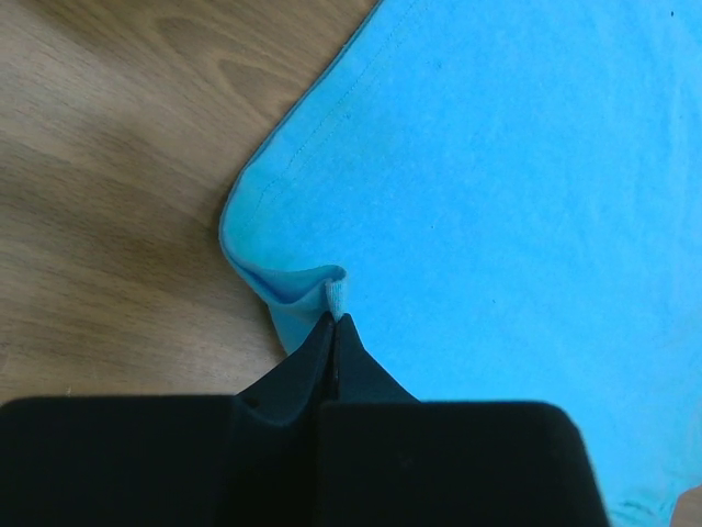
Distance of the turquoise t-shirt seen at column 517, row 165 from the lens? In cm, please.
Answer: 25
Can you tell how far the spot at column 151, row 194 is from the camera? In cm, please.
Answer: 16
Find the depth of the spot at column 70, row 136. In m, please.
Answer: 0.14
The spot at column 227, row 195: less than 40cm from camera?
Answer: yep
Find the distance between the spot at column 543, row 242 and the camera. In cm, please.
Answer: 28
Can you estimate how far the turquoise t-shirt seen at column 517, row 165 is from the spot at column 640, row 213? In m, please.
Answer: 0.15
